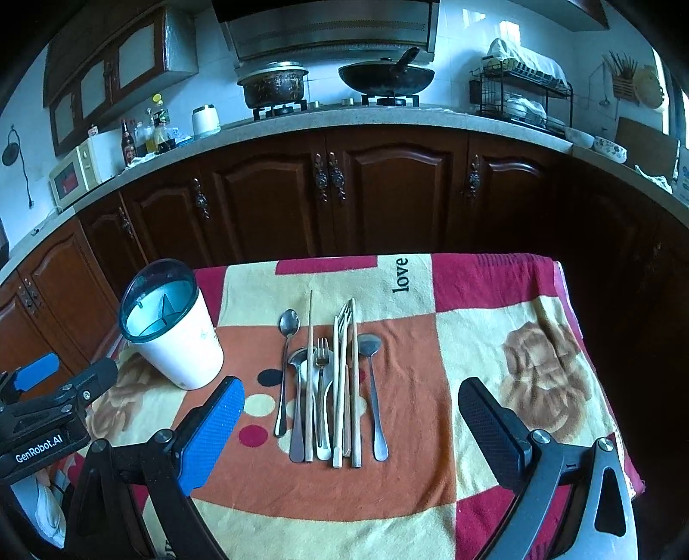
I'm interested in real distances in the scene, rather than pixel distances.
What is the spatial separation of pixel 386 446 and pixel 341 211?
664mm

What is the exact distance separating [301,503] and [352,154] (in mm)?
744

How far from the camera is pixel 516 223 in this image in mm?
724

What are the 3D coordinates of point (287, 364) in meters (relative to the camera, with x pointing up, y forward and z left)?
(-0.075, 0.336, 0.077)

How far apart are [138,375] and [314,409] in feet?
1.005

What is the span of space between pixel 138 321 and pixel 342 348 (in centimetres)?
27.6

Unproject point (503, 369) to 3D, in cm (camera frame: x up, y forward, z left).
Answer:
(-8.1, 29.3, -20.2)

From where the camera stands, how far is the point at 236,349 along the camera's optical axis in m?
0.360

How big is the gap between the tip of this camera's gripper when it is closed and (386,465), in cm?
16.1

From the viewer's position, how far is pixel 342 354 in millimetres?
322

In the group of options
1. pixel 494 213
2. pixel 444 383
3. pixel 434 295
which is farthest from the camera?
pixel 494 213

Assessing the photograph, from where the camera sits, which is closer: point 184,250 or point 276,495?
point 276,495

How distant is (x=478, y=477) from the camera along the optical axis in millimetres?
200

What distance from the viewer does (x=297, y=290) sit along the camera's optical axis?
40.3 centimetres

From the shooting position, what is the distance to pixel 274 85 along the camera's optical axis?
0.613 meters

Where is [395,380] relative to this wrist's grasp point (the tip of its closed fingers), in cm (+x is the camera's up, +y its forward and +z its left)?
(-5.2, 17.5, -5.6)

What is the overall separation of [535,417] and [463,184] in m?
0.664

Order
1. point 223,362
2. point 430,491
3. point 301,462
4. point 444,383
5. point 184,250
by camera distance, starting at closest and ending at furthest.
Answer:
point 430,491 < point 301,462 < point 444,383 < point 223,362 < point 184,250

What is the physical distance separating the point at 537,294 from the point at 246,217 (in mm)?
799

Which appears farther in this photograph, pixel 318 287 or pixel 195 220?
pixel 195 220

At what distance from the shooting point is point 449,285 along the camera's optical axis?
381 millimetres

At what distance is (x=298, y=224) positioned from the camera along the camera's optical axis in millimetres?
784

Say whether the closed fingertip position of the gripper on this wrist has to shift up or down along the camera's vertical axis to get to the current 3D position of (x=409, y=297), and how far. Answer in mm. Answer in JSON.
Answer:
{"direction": "up", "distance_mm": 50}

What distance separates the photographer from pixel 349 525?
0.182m

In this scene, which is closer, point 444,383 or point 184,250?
point 444,383

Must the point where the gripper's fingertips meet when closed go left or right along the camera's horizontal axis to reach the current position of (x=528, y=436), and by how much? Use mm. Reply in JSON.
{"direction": "right", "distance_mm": 56}

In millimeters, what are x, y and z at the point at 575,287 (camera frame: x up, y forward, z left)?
(67, 682, -808)
